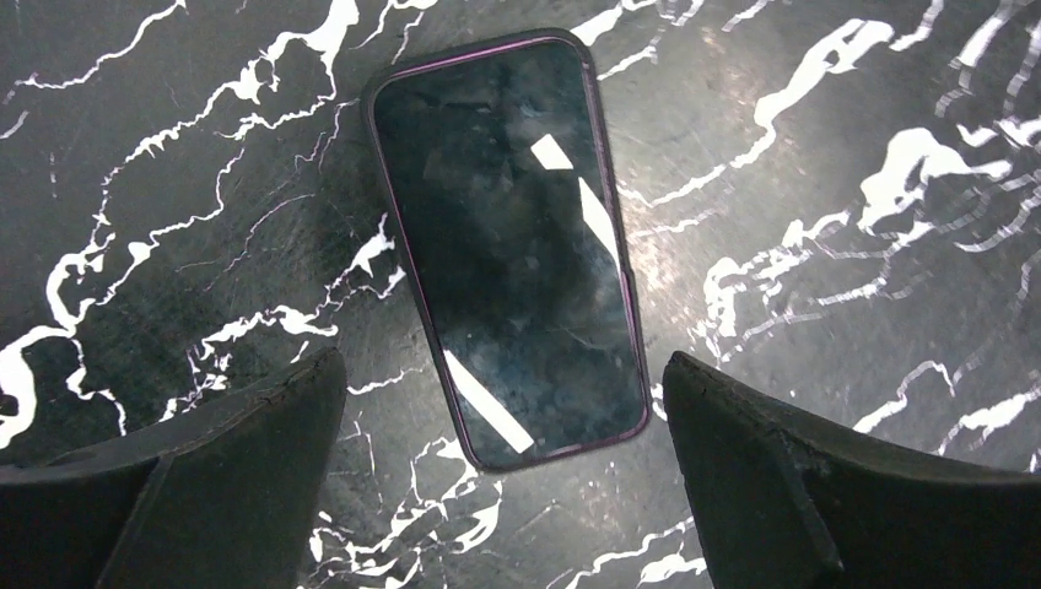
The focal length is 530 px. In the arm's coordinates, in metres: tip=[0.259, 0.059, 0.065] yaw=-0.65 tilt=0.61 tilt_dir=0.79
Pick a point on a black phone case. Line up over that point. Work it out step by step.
Black phone case: pixel (468, 52)
Where the gripper would land: (493, 319)
Gap right in the image ≈ -0.007 m
Gap up in the image ≈ 0.087 m
Image right, in the arm's axes = (cos(yaw), sin(yaw)) = (cos(-0.65), sin(-0.65)) = (0.796, -0.605)
Image up, in the arm's axes = (-sin(yaw), cos(yaw)) = (0.605, 0.796)
Move = gap right × image right + gap up × image up = -0.007 × (0.796, -0.605) + 0.087 × (0.605, 0.796) = (0.047, 0.073) m
Goal = tip + move = (0.259, 0.059) + (0.047, 0.073) = (0.306, 0.132) m
Length of the move = √(0.047² + 0.073²) = 0.087 m
Lined up already (within 0.02 m)? 0.087 ≥ 0.02, so no
